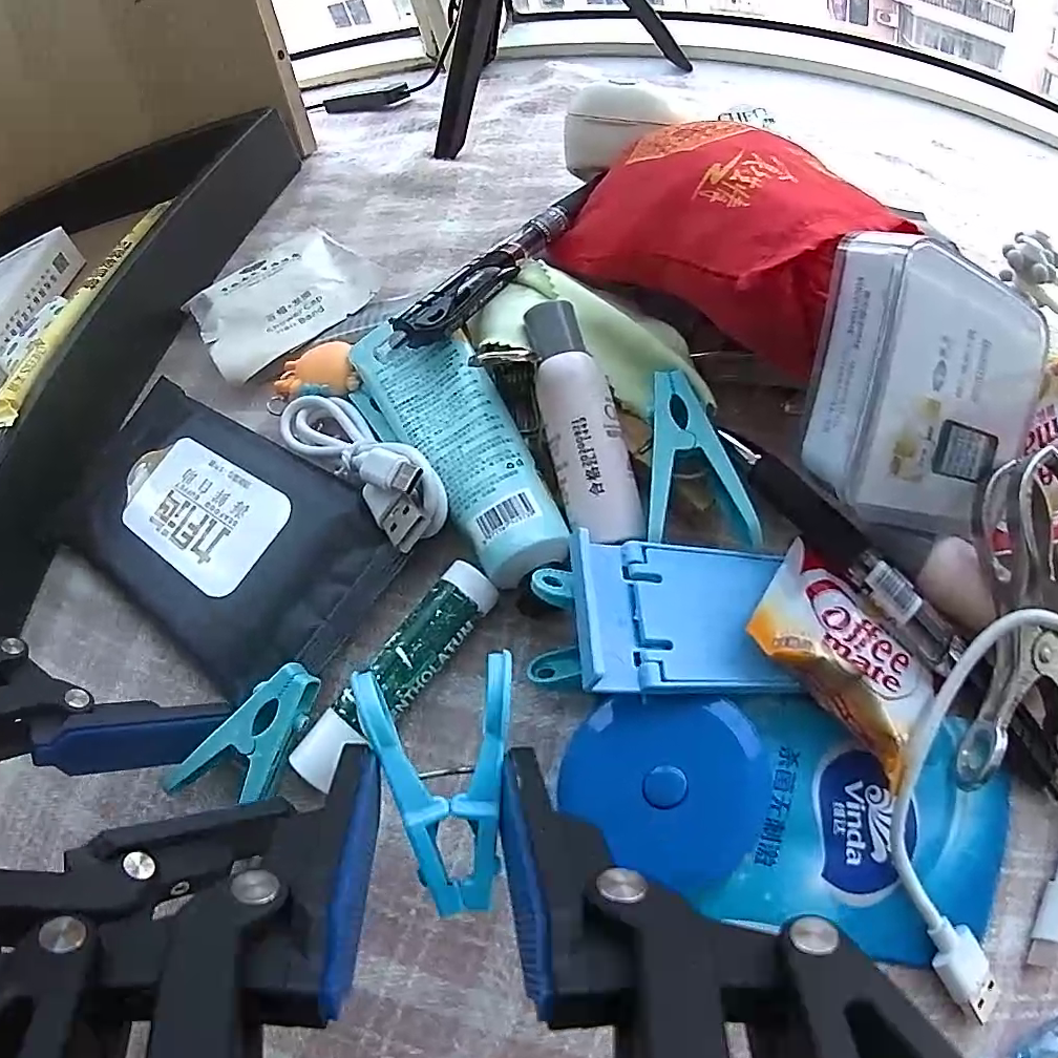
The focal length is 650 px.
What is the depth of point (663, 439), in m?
0.156
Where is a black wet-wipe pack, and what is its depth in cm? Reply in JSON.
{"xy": [257, 556], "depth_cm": 19.0}
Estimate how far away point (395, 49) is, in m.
0.356
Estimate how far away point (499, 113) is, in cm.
29.6
